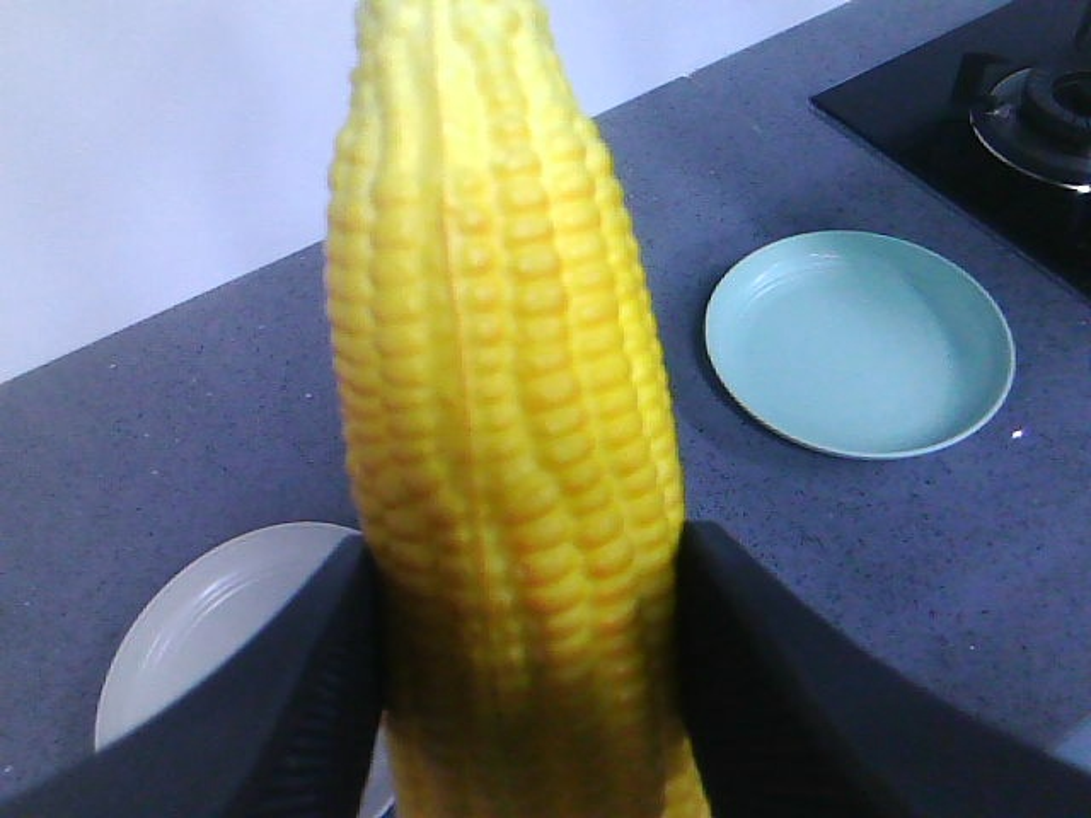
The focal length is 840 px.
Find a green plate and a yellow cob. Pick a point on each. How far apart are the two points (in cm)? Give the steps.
Green plate: at (861, 345), depth: about 58.3 cm
Yellow cob: at (517, 476), depth: about 9.5 cm
Difference in the image plane: about 23.6 cm
Depth difference = 58.3 - 9.5 = 48.8 cm
Total distance = sqrt(difference in the image plane^2 + depth difference^2) = sqrt(23.6^2 + 48.8^2) = 54.2 cm
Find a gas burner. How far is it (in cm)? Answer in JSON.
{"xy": [1032, 120], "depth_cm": 67.2}
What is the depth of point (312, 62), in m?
0.602
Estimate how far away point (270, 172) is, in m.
0.654
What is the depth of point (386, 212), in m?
0.093
